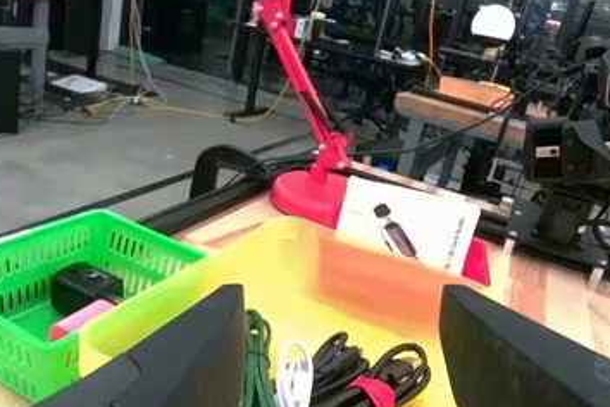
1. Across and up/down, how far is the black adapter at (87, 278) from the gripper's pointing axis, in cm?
Go 15.6cm left and 12.0cm down.
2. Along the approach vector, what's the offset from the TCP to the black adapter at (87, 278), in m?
It's 0.254m.
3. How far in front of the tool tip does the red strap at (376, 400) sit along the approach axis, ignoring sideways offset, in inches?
7.3in along the approach axis.
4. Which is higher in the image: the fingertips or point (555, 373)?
In the image, the fingertips appear higher than point (555, 373).
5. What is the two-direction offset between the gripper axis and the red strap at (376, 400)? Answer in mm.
Move 39mm right and 168mm down.
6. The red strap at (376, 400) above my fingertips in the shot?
No.
